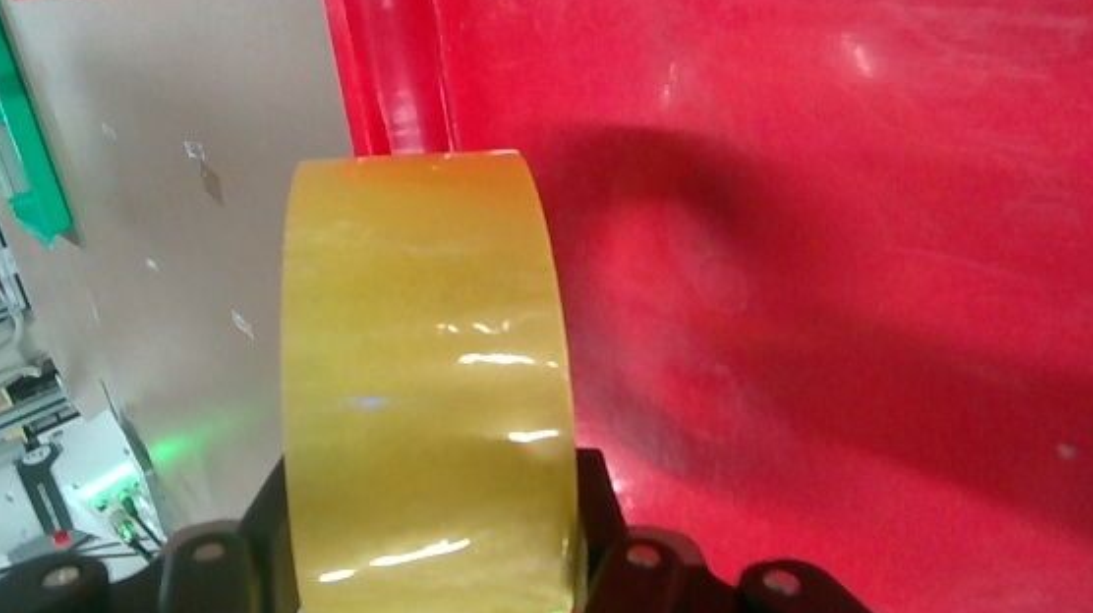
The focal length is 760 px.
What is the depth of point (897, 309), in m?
0.169
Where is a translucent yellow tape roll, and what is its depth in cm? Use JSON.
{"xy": [431, 484], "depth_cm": 11.8}
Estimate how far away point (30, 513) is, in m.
1.081
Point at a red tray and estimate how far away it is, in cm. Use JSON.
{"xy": [781, 2], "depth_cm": 16.6}
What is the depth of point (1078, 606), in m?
0.160
